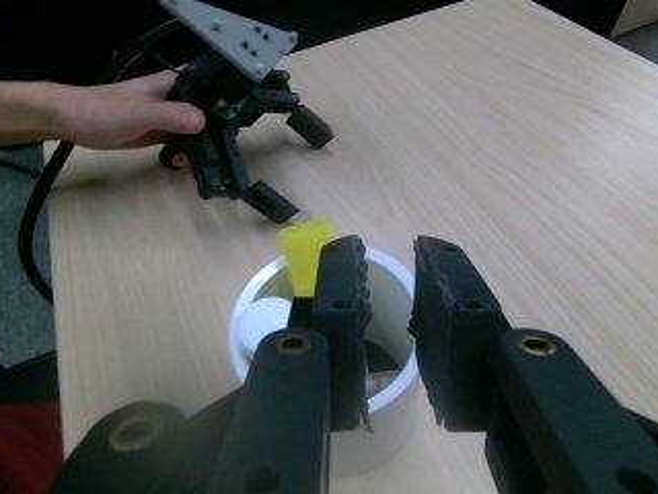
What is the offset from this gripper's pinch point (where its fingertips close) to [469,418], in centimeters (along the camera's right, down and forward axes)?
(1.2, 2.5, -3.2)

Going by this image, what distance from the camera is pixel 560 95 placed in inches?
17.02

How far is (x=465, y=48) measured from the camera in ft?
1.661

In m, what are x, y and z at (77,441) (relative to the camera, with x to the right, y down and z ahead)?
(-0.147, 0.114, 0.266)

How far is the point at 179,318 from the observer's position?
0.314 meters

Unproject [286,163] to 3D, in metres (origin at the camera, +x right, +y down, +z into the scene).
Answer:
(-0.038, -0.076, 0.409)

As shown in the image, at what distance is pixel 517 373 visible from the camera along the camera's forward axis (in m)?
0.063

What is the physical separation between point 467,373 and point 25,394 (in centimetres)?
48.5

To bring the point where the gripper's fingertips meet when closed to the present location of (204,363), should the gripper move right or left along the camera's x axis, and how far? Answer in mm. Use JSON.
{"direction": "left", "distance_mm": 93}

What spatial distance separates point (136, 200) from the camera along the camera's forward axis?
397mm

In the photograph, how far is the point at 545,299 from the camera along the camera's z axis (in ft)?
0.956

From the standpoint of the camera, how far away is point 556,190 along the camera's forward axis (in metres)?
0.353

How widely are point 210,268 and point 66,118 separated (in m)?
0.150

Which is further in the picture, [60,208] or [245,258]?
[60,208]

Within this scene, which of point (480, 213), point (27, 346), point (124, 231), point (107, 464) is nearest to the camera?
point (107, 464)

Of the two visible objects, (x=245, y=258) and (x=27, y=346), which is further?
(x=27, y=346)

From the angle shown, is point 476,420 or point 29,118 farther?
point 29,118

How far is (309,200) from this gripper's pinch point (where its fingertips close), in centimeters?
27.0

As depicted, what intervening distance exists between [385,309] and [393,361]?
0.126 feet

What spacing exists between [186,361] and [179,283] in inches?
2.56

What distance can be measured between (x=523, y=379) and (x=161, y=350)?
27.9 cm

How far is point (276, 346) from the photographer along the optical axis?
2.71 inches

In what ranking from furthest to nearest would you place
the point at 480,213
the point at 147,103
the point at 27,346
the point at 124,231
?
the point at 27,346 > the point at 124,231 > the point at 480,213 > the point at 147,103

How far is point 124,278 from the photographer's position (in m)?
0.342

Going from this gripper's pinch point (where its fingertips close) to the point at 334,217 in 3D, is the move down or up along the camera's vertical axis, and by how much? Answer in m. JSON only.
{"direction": "up", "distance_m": 0.030}

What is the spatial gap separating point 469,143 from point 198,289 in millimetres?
266

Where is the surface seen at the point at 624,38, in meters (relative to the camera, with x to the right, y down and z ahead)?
(1.223, -0.865, 1.781)
